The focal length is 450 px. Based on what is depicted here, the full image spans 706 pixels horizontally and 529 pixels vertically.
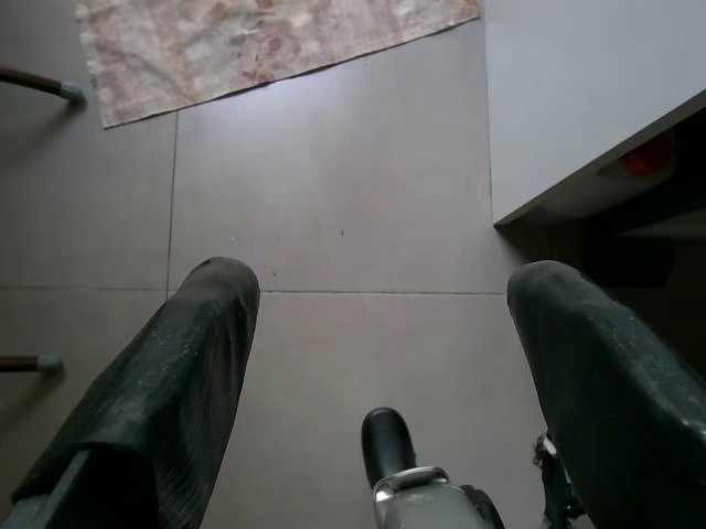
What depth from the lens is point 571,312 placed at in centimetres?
7.6

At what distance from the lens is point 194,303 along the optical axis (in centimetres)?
7.4

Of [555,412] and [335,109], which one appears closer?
[555,412]

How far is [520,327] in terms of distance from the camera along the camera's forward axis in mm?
101

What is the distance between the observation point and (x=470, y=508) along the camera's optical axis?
31.1 centimetres

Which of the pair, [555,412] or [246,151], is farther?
[246,151]

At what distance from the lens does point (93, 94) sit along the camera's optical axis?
28.52 inches

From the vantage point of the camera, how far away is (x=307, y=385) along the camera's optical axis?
671 mm

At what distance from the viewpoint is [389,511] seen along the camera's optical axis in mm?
316

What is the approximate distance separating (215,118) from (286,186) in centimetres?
16.3

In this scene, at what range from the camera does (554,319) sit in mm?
81

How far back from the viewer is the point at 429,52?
0.732 metres

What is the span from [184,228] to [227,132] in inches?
6.62

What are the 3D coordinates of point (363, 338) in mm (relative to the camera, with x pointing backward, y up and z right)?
(-679, -108, 9)

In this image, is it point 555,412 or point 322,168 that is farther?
point 322,168

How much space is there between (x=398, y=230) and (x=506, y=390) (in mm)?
289

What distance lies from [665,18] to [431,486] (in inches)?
15.15

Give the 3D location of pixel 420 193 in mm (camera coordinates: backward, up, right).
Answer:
(-704, 116, 99)

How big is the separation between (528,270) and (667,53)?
0.327m

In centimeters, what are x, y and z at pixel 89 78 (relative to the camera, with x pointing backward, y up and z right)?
(-72.6, 30.9, -43.7)

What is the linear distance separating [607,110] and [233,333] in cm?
42.6
